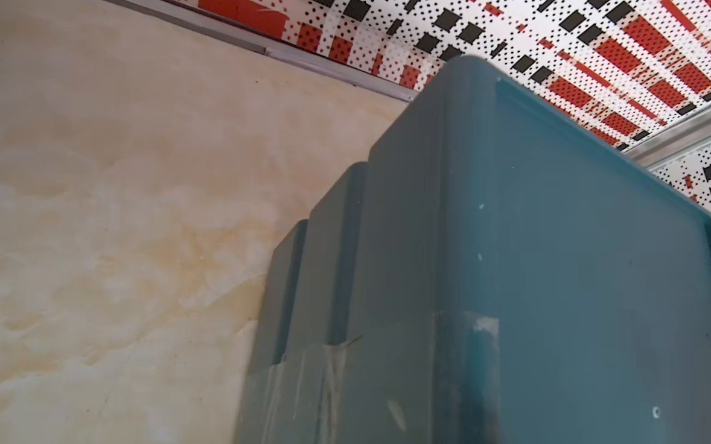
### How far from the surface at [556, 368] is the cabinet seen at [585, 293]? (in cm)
About 3.2 cm apart.

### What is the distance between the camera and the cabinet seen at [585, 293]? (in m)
Its depth is about 0.129 m.

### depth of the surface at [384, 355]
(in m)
Around 0.115 m.

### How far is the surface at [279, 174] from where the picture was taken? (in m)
0.340 m from the camera.

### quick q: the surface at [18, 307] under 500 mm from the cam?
Yes

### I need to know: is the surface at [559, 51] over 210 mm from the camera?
Yes

